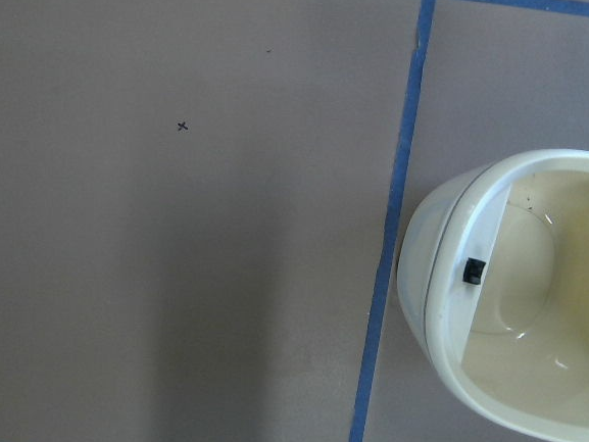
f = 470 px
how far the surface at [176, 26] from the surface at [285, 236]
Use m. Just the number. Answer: 0.180
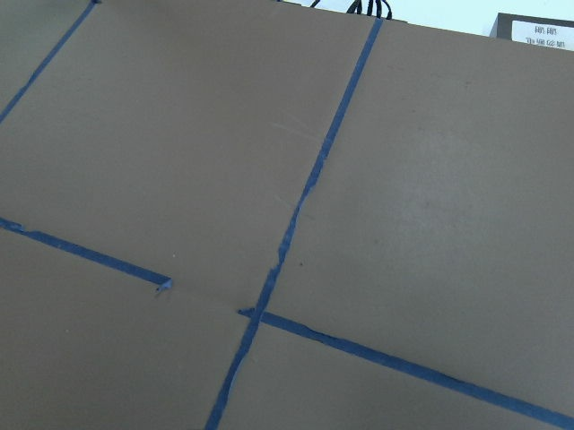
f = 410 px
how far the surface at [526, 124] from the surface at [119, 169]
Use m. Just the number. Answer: 0.443
